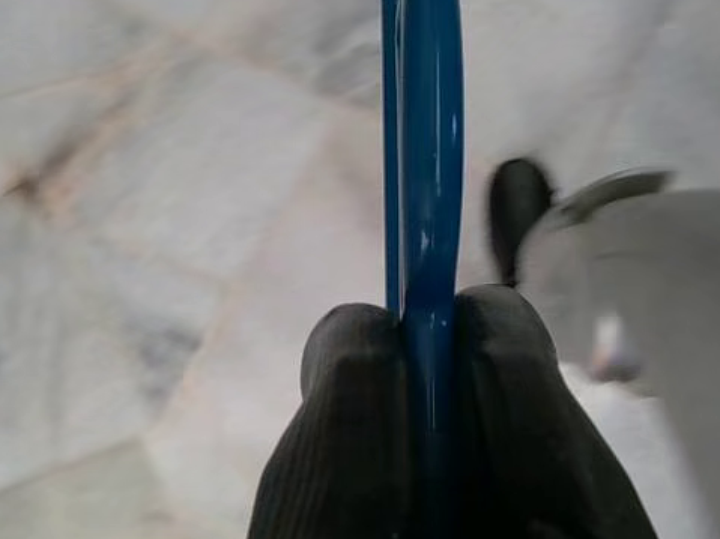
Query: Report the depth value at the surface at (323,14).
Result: 60.7 cm
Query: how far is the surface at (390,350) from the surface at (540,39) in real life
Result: 58.2 cm
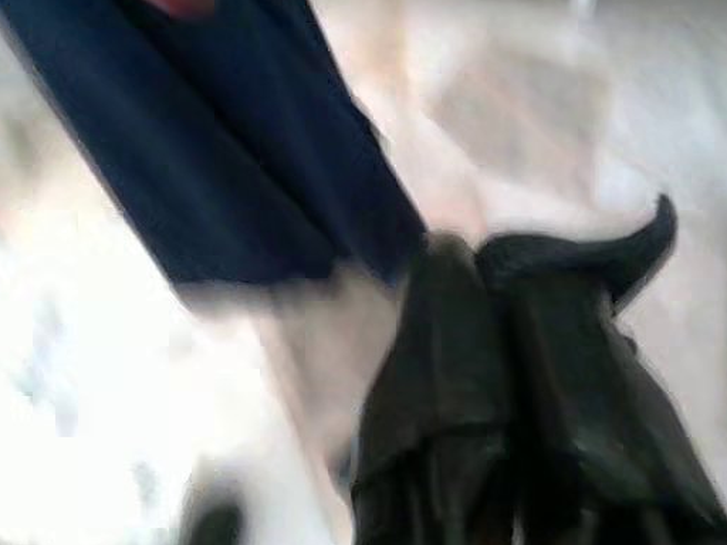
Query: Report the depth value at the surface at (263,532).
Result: 67.1 cm
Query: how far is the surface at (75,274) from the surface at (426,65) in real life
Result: 60.2 cm
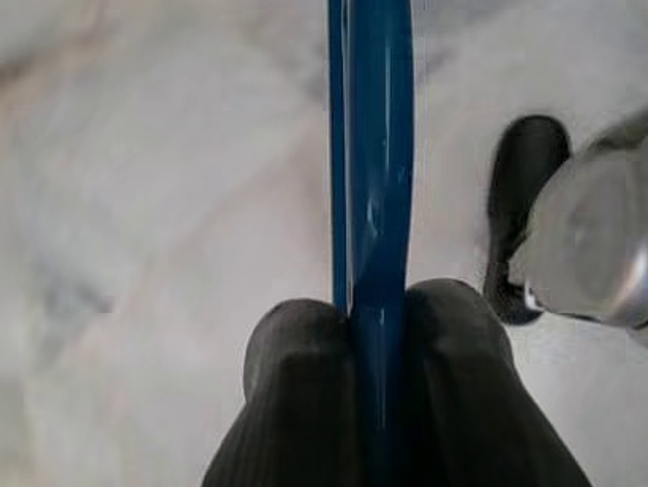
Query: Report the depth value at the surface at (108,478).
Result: 70.1 cm
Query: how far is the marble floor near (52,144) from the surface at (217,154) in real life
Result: 16.7 cm
